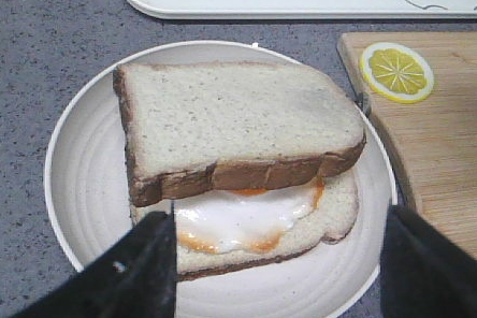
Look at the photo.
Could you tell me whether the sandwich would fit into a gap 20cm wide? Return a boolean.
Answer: True
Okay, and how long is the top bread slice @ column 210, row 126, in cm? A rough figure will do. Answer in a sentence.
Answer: It comes to about 14cm.
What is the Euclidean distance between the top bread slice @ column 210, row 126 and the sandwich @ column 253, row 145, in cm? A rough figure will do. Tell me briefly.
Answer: 3cm or so.
